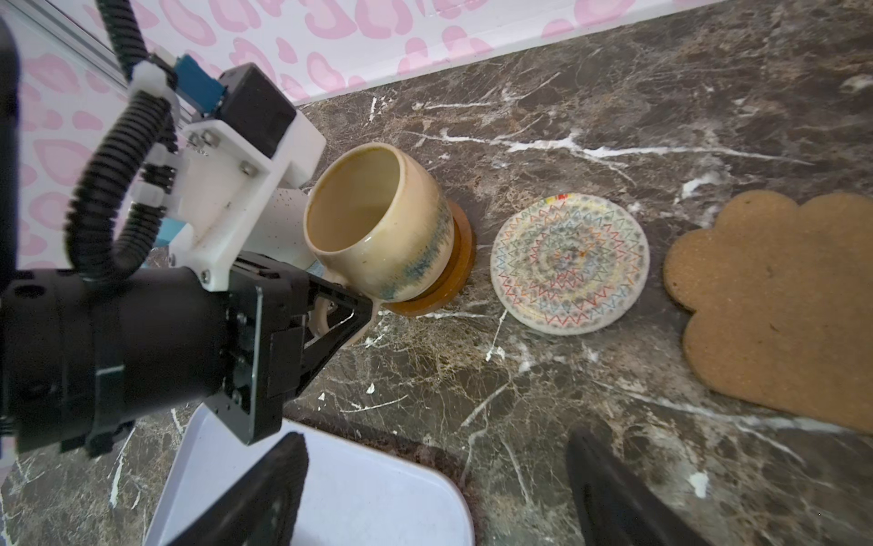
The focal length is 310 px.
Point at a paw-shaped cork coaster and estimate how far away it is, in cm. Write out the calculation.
Position in the image: (771, 275)
Edge pixels: (768, 191), (768, 406)
Size in pixels = 406 - 191 = 215 px
Actual size ≈ 11.9 cm
Distance = focal length × actual size / size in pixels = 310 × 11.9 / 215 = 17.2 cm
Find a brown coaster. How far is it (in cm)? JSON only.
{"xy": [447, 287], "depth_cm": 24.9}
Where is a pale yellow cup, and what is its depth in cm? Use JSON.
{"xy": [380, 196], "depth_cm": 24.5}
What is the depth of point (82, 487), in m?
0.373
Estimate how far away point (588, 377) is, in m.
0.199
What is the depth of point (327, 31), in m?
0.409
